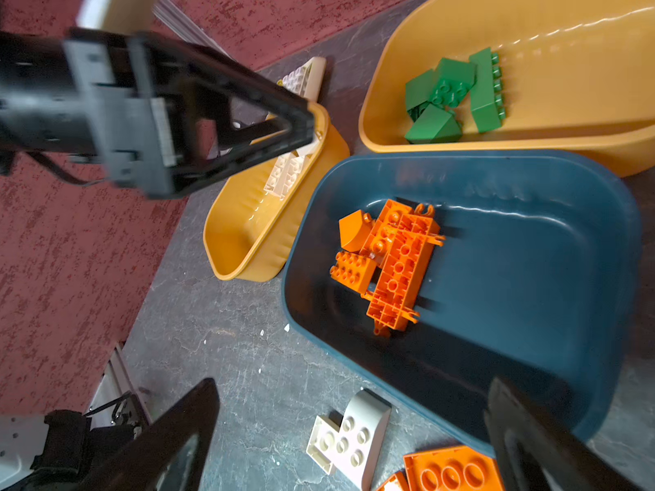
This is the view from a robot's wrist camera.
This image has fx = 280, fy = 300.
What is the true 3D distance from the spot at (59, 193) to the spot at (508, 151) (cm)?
80.1

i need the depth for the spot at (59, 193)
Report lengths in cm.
60.9

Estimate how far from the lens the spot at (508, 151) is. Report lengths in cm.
17.0

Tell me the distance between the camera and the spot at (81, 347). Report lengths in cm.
68.0

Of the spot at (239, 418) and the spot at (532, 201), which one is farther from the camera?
spot at (239, 418)

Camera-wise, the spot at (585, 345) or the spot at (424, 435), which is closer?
spot at (585, 345)

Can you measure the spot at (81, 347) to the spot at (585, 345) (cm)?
90.3

